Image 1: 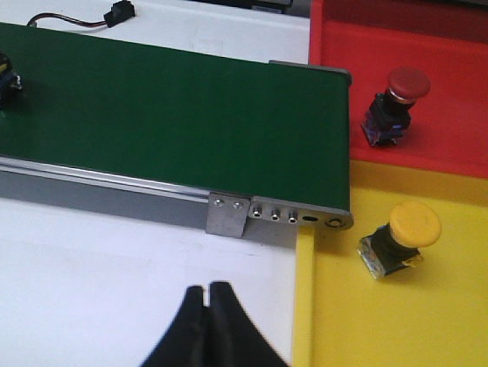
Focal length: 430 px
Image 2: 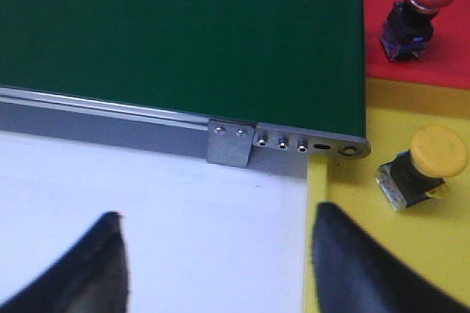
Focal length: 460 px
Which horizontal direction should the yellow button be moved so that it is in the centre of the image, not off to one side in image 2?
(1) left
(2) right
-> 1
